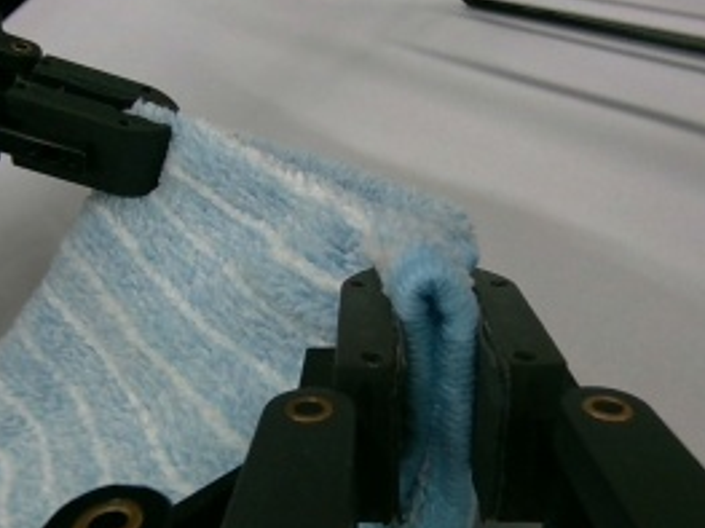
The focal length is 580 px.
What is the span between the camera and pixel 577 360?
130mm

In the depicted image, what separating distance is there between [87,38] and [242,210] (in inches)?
10.00

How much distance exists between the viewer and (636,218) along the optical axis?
5.61 inches

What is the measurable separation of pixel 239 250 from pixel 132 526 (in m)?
0.101

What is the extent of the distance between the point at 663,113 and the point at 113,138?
14.9cm

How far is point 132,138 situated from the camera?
162mm

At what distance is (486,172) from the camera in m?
0.170

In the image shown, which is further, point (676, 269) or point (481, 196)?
point (481, 196)

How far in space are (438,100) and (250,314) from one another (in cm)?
10.1

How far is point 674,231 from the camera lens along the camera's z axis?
13.7 cm

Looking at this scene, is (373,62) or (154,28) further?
(154,28)

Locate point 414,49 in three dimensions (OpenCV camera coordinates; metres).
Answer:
(0.023, -0.078, 0.213)

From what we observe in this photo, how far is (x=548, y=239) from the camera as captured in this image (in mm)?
150

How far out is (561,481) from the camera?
69 mm

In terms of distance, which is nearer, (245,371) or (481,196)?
(245,371)

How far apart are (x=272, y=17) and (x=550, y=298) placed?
0.194 meters

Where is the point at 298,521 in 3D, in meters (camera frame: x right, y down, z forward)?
(-0.005, 0.022, 0.050)

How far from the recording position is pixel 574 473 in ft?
0.198

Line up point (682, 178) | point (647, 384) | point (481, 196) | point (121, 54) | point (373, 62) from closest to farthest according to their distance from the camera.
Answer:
1. point (647, 384)
2. point (682, 178)
3. point (481, 196)
4. point (373, 62)
5. point (121, 54)

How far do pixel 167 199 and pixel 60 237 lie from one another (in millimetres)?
100

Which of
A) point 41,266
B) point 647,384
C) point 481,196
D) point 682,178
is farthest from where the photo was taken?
point 41,266

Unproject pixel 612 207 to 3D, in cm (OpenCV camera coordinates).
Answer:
(6.7, -1.4, 14.7)

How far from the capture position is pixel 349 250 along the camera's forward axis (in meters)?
0.125
